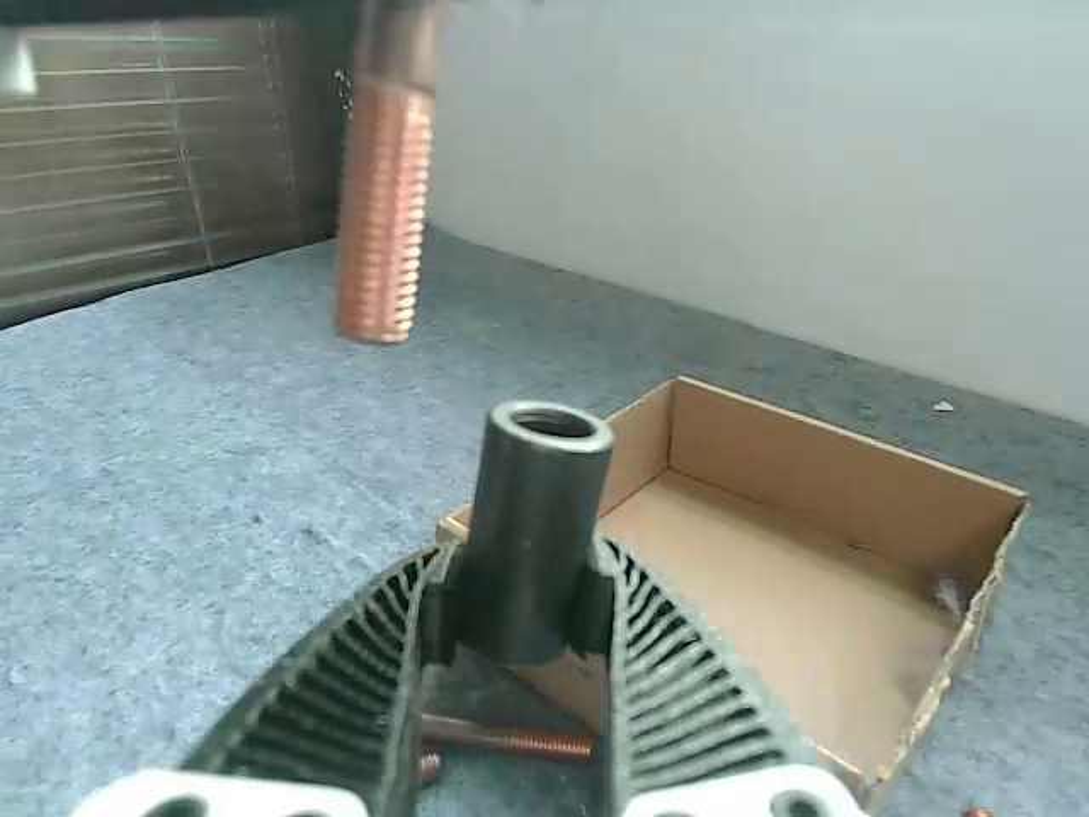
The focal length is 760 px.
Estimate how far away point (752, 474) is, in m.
0.36
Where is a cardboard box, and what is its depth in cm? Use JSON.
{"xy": [810, 535], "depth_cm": 34.0}
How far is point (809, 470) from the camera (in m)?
0.34
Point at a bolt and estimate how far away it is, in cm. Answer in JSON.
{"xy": [439, 731], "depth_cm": 24.6}
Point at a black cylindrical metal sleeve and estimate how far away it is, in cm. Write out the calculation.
Location: (547, 451)
Edge pixels: (505, 662), (554, 404)
Size in the image = √((554 − 505)² + (662 − 404)²) = 263 px
Actual size ≈ 3.9 cm
Depth = focal length × actual size / size in the image = 760 × 3.9 / 263 = 11.3 cm
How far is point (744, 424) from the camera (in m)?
0.35
